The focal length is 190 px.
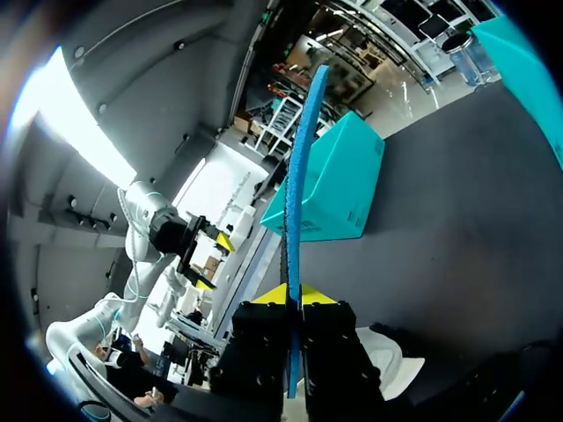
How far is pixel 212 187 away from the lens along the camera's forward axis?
4394mm

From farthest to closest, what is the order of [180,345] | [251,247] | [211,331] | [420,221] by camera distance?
[211,331], [180,345], [251,247], [420,221]

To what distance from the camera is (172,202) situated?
3.89 m

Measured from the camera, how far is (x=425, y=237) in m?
0.22

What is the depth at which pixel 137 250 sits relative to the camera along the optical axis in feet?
1.16

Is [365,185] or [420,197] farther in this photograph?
[365,185]

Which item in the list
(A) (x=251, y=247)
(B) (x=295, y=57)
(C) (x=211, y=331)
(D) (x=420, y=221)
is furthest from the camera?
(B) (x=295, y=57)

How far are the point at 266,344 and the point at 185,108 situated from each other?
4616 millimetres

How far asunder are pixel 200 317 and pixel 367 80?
7.15m

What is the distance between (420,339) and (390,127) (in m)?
2.59

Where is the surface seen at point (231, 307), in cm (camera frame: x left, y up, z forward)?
(40.9, -58.4, 103.9)

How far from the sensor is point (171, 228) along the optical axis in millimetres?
294

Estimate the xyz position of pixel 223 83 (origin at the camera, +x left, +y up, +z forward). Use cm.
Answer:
(155.5, 286.9, 298.7)

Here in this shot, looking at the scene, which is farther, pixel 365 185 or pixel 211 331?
pixel 211 331

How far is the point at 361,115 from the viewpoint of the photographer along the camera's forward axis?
10.192ft

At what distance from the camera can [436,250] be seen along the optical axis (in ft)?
0.64

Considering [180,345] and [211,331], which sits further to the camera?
[211,331]

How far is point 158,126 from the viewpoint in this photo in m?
2.66

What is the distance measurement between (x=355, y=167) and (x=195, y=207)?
4.63m

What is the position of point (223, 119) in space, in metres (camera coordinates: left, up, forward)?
(1.916, 2.581, 4.144)

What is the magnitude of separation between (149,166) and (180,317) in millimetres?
3518

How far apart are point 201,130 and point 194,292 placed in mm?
4325

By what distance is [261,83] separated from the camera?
2690mm
